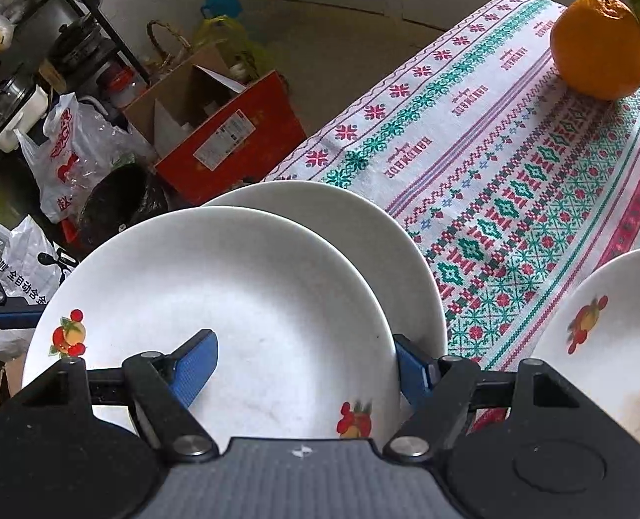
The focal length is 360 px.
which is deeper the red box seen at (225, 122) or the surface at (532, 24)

The red box seen at (225, 122).

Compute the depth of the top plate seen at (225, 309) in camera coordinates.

Approximately 0.167 m.

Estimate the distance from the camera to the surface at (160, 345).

Approximately 0.160 m.

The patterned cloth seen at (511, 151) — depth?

Approximately 0.202 m.

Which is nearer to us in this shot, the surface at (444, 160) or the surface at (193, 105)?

The surface at (444, 160).

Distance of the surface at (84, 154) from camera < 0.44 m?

Nope.

